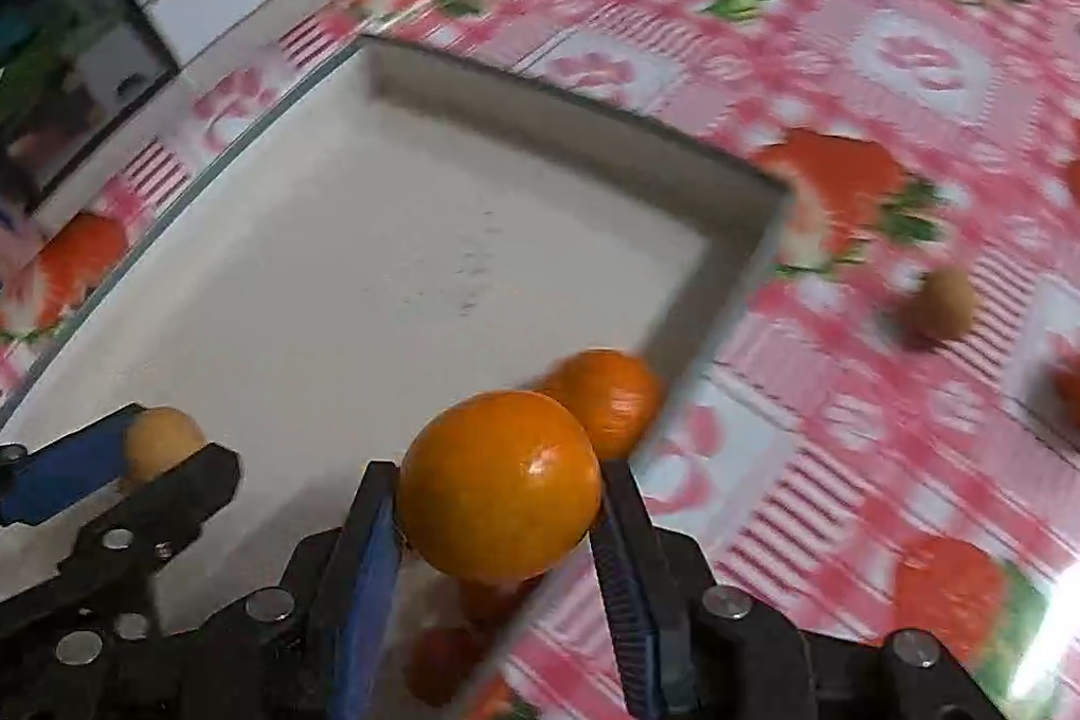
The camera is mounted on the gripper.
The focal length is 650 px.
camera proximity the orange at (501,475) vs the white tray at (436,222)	orange
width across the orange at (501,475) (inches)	1.3
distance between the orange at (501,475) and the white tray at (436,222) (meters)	0.168
